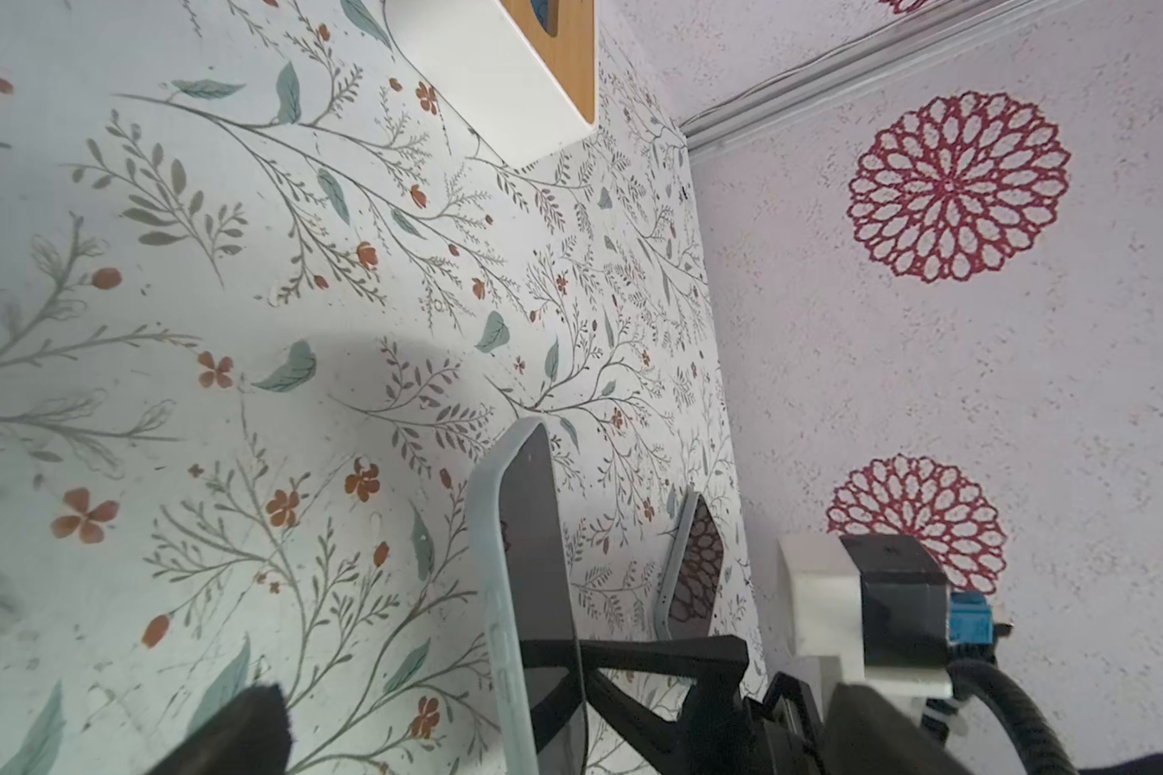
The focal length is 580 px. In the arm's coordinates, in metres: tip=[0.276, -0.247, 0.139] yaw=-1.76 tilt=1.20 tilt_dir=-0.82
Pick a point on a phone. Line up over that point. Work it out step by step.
Phone: pixel (517, 547)
Going straight down, the gripper lands at: (147, 689)
Gap right in the image ≈ 0.064 m
Gap up in the image ≈ 0.037 m
Image right, in the arm's axes = (cos(yaw), sin(yaw)) = (cos(-1.76), sin(-1.76)) = (-0.188, -0.982)
Image up, in the arm's axes = (-sin(yaw), cos(yaw)) = (0.982, -0.188)
Move = gap right × image right + gap up × image up = 0.064 × (-0.188, -0.982) + 0.037 × (0.982, -0.188) = (0.024, -0.070) m
New position = tip + move = (0.276, -0.247) + (0.024, -0.070) = (0.300, -0.317) m
Distance to move = √(0.024² + (-0.070)²) = 0.074 m
Lined up before the move (within 0.02 m)? 0.074 ≥ 0.02, so no
